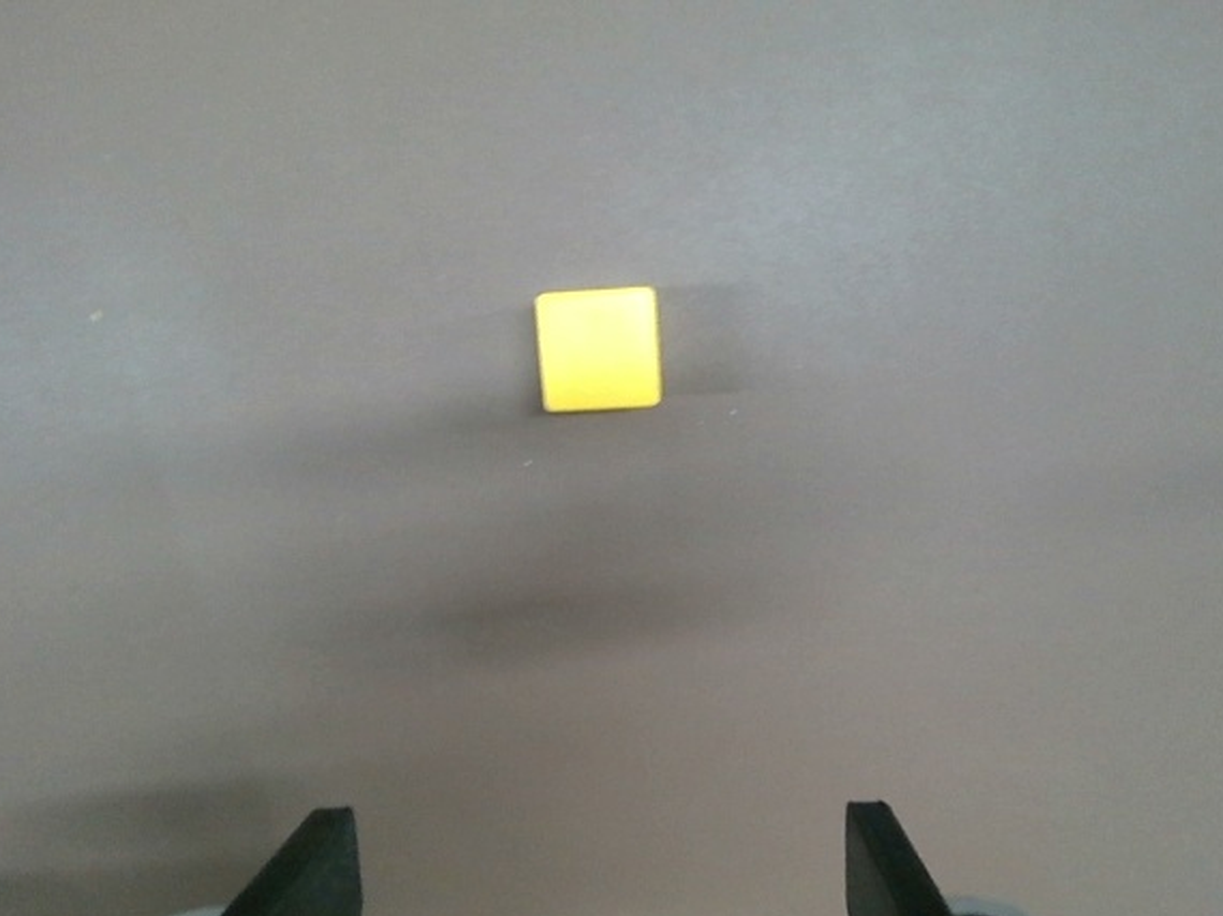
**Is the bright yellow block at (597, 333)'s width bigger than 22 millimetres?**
Yes.

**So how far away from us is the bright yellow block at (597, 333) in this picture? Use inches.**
14.0 inches.

